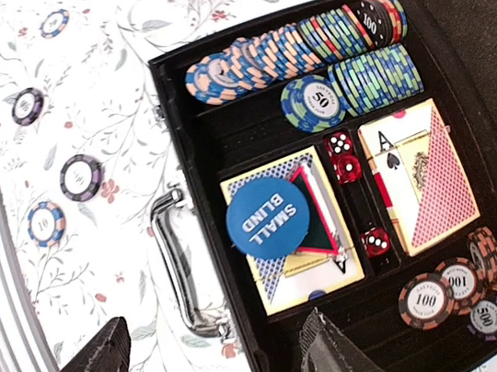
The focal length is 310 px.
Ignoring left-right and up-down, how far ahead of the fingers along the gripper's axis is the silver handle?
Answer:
7.9 cm
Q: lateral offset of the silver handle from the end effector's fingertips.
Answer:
0.6 cm to the left
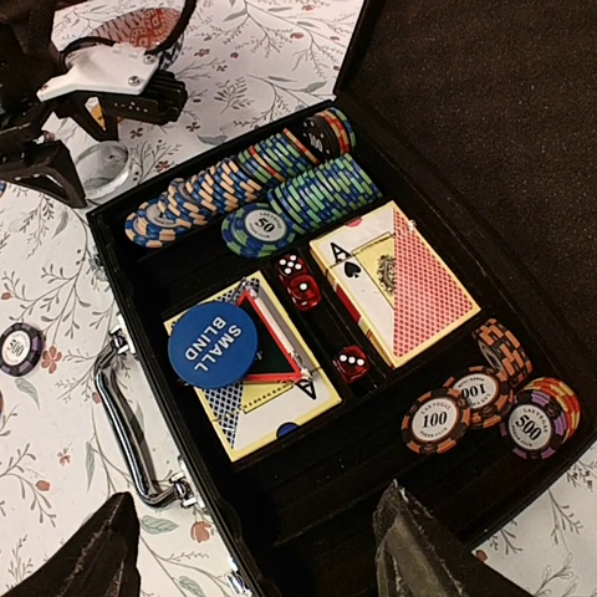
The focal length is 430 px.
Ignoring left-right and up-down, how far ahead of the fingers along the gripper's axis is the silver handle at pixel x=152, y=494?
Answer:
8.9 cm
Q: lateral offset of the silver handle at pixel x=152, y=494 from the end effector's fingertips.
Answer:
5.8 cm to the left
